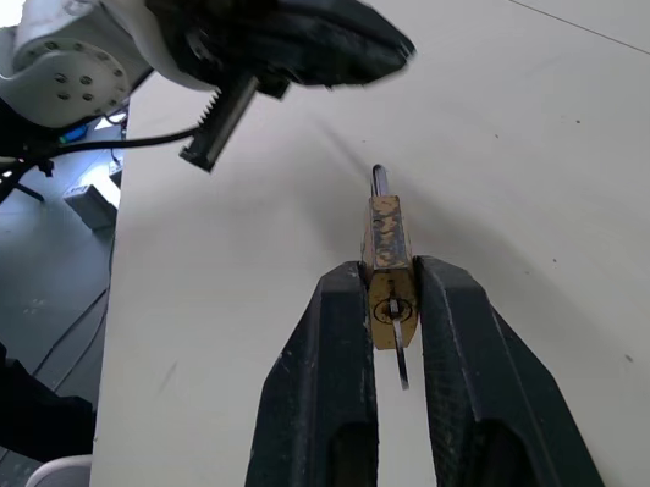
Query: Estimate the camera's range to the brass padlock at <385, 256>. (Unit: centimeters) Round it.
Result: roughly 10 cm
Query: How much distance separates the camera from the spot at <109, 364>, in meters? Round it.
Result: roughly 0.27 m
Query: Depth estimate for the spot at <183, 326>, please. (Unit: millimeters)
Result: roughly 269 mm
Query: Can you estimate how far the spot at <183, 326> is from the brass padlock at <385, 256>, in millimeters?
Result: roughly 199 mm
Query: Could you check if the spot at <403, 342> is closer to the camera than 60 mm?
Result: no
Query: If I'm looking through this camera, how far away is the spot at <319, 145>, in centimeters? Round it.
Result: roughly 34 cm
